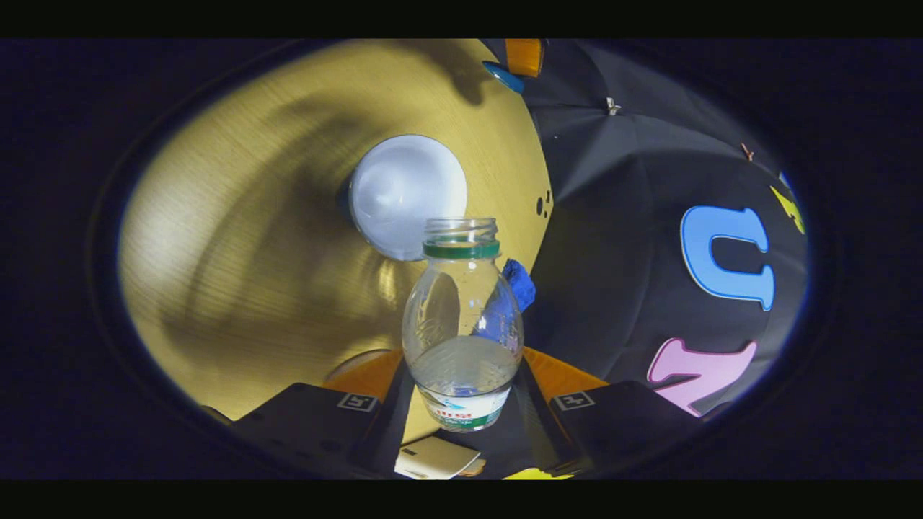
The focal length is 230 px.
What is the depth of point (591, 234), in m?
0.476
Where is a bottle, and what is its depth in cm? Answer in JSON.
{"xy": [463, 319], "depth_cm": 9.3}
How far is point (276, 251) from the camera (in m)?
0.096
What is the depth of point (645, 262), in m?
0.377
